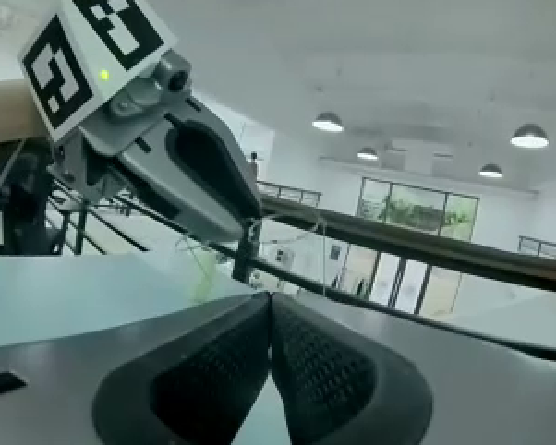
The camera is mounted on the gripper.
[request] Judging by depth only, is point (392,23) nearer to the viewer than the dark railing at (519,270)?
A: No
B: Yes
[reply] A
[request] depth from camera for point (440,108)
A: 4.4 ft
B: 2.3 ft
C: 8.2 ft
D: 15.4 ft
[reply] D
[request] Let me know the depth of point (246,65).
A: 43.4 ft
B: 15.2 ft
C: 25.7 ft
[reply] B
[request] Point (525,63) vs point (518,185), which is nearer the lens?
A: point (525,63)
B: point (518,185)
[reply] A
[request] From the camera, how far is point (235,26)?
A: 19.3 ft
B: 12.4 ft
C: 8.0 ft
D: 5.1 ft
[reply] B
